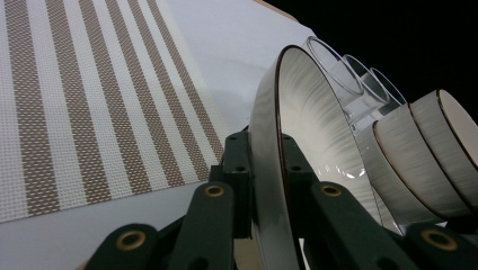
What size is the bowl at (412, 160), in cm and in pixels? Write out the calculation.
Real size ≈ 10.3 cm
Opposite edges: (388, 114), (447, 217)
Size in pixels = √((447 - 388)² + (217 - 114)²) = 119 px
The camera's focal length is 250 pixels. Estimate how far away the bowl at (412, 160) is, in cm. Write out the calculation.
Distance = focal length × real size / size in pixels = 250 × 10.3 / 119 = 21.6 cm
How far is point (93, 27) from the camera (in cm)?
19.3
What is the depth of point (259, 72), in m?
0.321
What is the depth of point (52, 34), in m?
0.168
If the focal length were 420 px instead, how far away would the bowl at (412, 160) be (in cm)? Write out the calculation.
Distance = focal length × real size / size in pixels = 420 × 10.3 / 119 = 36.4 cm
